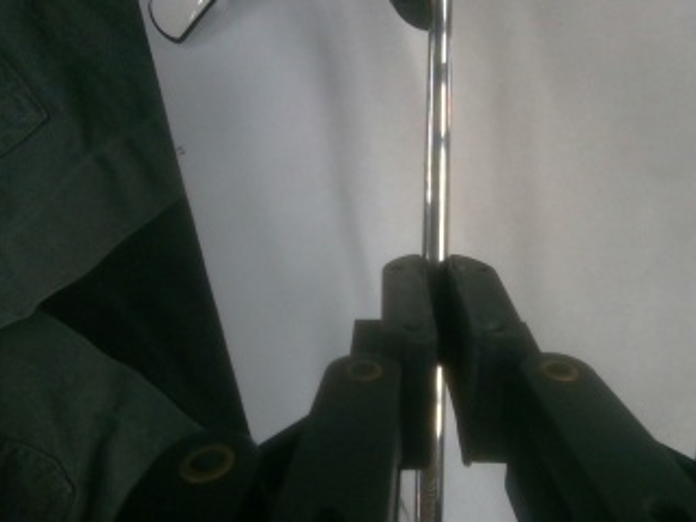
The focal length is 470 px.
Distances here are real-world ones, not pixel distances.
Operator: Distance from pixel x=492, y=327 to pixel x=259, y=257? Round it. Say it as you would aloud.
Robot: Eleven centimetres.
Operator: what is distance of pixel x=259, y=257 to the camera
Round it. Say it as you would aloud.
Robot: Seventeen centimetres.
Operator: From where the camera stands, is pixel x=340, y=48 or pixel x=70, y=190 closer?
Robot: Pixel x=340, y=48.
